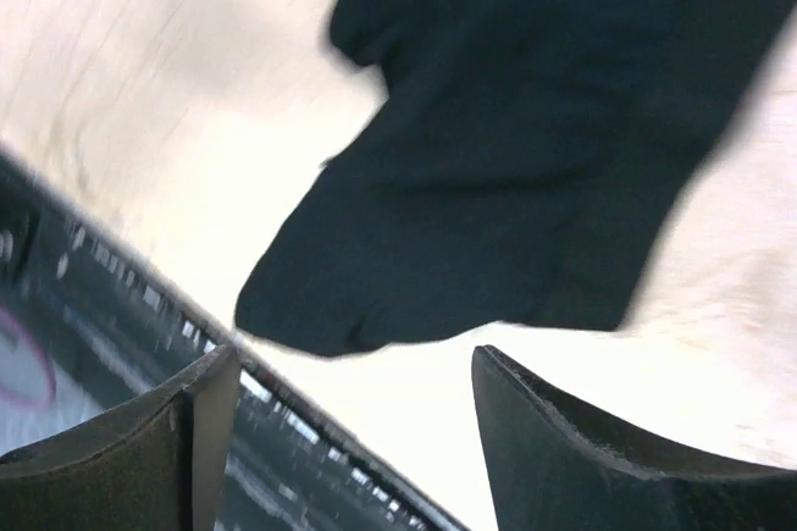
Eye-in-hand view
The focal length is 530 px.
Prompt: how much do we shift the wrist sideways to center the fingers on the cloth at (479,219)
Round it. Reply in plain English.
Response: 6 cm to the right, roughly.

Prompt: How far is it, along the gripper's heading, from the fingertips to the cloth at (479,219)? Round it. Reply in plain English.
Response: 11 cm forward.

